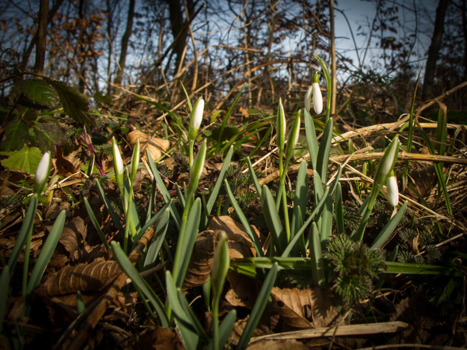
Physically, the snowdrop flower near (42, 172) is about 2.5 cm in length.
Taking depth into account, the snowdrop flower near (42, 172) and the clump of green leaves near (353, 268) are 19.5 cm apart.
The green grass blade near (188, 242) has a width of 1.0 cm.
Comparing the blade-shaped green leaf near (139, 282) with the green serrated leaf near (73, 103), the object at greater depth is the green serrated leaf.
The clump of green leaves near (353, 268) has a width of 4.1 cm.
